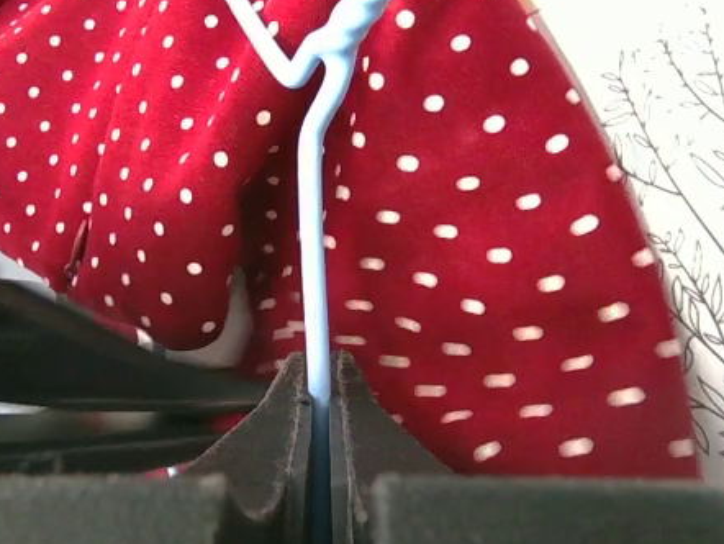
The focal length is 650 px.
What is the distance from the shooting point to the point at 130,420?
13.6cm

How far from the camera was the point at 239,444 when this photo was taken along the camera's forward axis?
0.089 m

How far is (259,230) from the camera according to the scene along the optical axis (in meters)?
0.166

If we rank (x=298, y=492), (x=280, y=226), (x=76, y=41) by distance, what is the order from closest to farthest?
(x=298, y=492) → (x=280, y=226) → (x=76, y=41)

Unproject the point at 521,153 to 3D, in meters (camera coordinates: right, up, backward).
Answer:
(0.032, 0.024, -0.131)

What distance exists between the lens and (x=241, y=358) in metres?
0.172

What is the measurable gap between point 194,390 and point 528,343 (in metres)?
0.074

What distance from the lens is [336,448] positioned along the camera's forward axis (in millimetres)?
90

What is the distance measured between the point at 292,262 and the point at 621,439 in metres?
0.086

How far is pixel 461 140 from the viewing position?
136 millimetres

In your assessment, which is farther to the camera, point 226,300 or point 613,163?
point 226,300

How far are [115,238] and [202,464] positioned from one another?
0.097 m

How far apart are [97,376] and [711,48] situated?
0.430ft

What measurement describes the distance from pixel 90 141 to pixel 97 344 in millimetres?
82

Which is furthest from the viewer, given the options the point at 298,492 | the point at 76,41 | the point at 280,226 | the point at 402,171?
the point at 76,41

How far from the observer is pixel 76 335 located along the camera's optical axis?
0.122 meters

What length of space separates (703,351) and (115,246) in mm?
136

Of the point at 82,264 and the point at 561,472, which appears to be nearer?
the point at 561,472

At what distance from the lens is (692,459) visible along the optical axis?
11.6cm

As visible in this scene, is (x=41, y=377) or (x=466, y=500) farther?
(x=41, y=377)

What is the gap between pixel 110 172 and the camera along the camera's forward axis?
0.548 feet

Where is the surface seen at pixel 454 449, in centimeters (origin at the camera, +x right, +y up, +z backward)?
(1.9, -3.8, -13.7)

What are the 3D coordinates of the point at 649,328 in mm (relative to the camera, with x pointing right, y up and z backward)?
(52, -10, -120)
